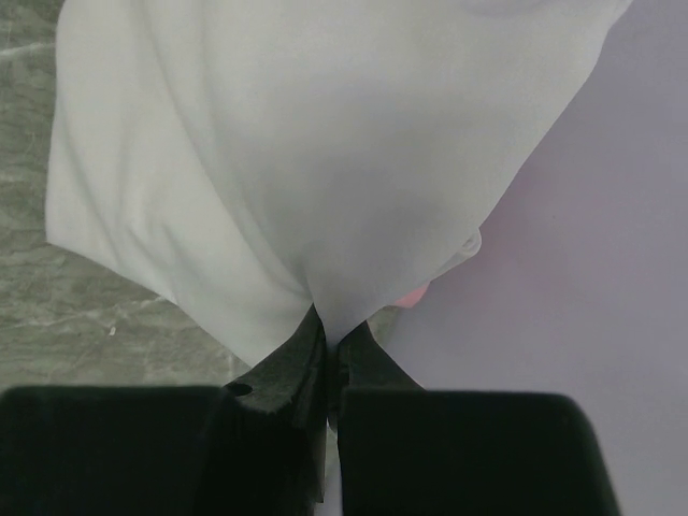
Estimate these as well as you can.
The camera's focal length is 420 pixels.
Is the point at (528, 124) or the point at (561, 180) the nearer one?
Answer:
The point at (528, 124).
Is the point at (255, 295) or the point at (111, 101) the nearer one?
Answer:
The point at (255, 295).
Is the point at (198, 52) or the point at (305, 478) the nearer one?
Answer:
The point at (305, 478).
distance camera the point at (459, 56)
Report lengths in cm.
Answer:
About 20 cm.
